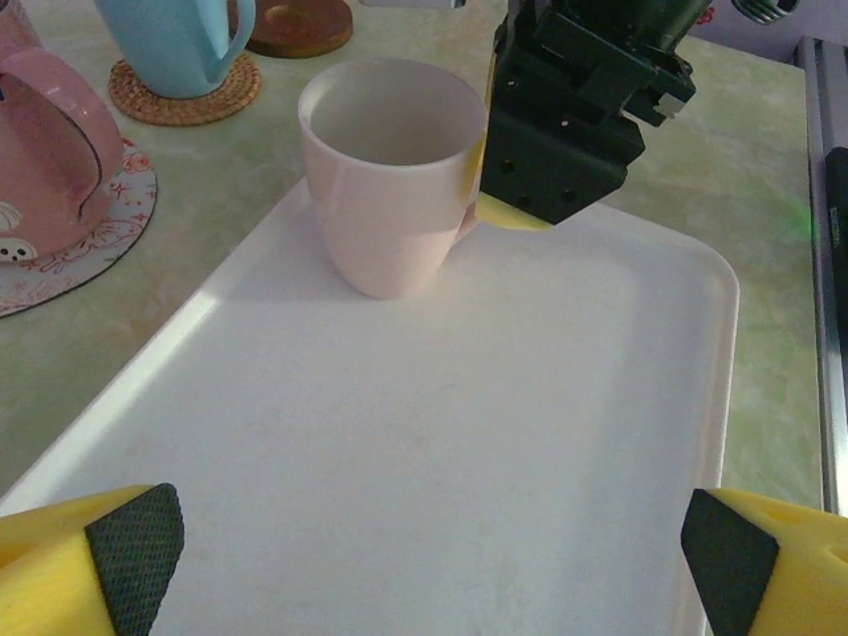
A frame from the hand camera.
the wicker coaster at pixel (x=130, y=96) distance (gripper tips) (centimeters)	39
gripper-frame in-plane fingertip move to the pale pink cup at pixel (x=392, y=129) (centimeters; positive means right and down)	-2, -3
the white tray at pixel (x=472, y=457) L-R distance from jaws (centimeters; positive means right)	+2
